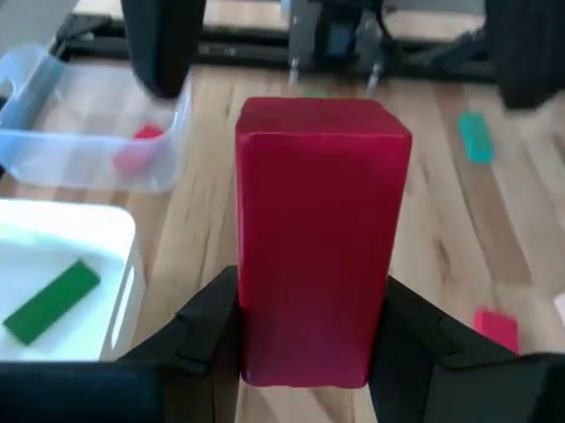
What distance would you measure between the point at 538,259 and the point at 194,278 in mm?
331

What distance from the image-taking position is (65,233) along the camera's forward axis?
31.9 cm

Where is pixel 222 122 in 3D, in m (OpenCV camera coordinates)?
(-0.073, -0.107, 0.476)

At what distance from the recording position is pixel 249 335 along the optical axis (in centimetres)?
8.5

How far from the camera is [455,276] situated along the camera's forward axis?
1.229 feet

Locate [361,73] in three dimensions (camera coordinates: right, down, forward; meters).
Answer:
(0.104, -0.181, 0.528)

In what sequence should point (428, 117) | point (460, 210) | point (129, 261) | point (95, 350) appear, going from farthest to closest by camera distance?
point (428, 117) > point (460, 210) > point (95, 350) > point (129, 261)

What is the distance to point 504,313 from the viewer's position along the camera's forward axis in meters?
0.356

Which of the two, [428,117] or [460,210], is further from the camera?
[428,117]

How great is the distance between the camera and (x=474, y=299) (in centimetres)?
36.1

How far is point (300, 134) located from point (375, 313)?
0.135ft

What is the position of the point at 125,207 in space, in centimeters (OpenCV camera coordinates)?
(-15.9, -0.4, 39.1)

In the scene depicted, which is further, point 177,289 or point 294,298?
point 177,289

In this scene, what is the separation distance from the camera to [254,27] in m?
0.576

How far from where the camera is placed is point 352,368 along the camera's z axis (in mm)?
90

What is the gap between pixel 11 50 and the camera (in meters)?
0.401

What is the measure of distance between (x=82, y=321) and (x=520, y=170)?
48.1cm

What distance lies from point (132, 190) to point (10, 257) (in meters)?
0.126

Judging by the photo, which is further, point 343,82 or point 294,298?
point 343,82

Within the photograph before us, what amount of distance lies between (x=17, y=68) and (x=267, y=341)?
1.511 feet

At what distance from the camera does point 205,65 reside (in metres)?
0.542

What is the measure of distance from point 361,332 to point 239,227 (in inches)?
1.40

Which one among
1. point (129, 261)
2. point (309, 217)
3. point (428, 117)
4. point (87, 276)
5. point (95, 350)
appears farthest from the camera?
point (428, 117)
